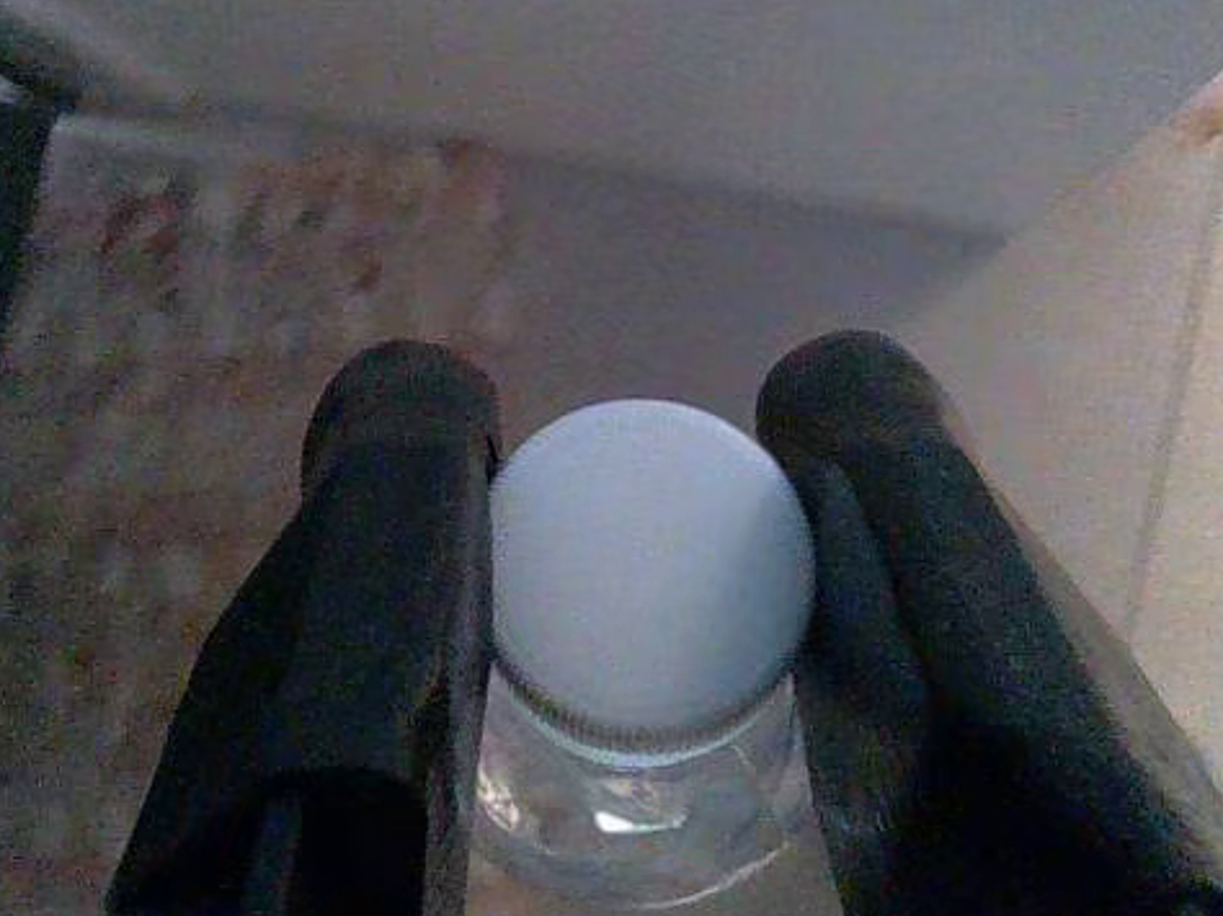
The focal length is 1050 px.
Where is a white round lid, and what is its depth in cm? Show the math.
Position in the image: (648, 527)
Edge pixels: (651, 401), (651, 741)
Size in pixels = 741 − 401 = 340 px
Real size ≈ 2.7 cm
Distance from the camera = focal length × real size ÷ size in pixels = 1050 × 2.7 ÷ 340 = 8.3 cm
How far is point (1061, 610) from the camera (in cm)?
6.2
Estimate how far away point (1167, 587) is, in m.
0.590
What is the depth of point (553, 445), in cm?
8.6
